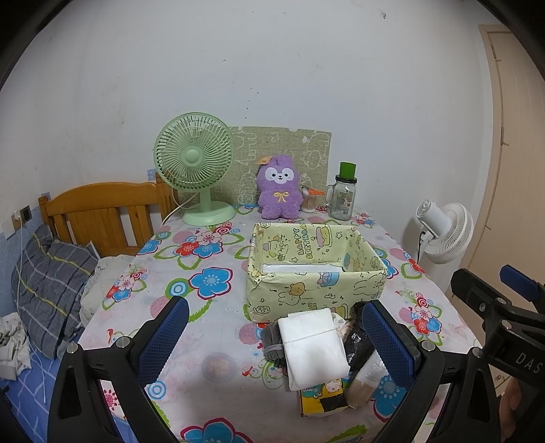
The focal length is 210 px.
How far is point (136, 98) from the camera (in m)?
0.532
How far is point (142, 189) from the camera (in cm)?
67.4
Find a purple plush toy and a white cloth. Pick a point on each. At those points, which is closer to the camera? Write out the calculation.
Purple plush toy: pixel (281, 199), depth ~ 63.6 cm
White cloth: pixel (311, 339), depth ~ 21.4 cm
Depths: 21.4 < 63.6
Closer to the camera: white cloth
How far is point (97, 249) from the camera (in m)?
0.771
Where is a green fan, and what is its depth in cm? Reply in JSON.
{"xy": [193, 151], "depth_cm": 45.7}
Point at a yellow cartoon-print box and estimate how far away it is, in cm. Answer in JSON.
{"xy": [273, 294], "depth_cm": 26.6}
